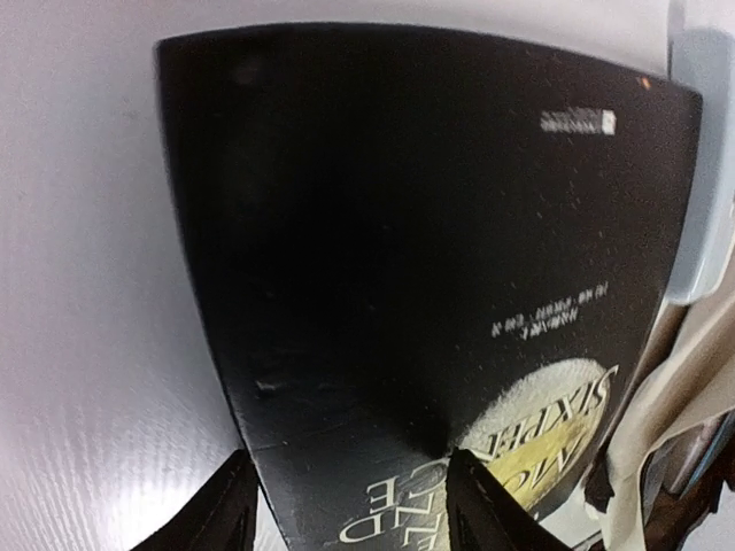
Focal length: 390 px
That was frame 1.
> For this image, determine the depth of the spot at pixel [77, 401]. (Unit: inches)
about 2.8 in
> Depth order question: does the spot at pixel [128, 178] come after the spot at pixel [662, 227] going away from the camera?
no
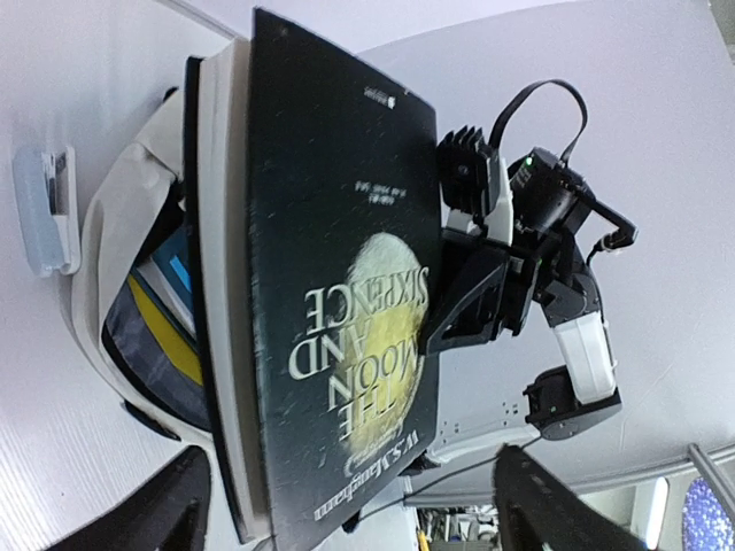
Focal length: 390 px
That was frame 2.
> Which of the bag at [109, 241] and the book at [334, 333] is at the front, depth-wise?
the book
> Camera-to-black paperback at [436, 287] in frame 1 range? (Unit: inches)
about 2.8 in
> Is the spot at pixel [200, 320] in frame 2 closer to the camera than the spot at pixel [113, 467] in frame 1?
no
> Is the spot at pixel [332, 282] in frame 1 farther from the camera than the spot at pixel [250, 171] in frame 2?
no
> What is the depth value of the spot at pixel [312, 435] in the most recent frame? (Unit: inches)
about 5.5 in
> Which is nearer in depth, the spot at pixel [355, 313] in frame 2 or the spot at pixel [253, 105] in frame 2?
the spot at pixel [253, 105] in frame 2
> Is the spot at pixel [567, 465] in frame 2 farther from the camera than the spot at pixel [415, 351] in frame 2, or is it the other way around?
the spot at pixel [567, 465] in frame 2
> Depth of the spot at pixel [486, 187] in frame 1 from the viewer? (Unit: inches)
about 2.6 in
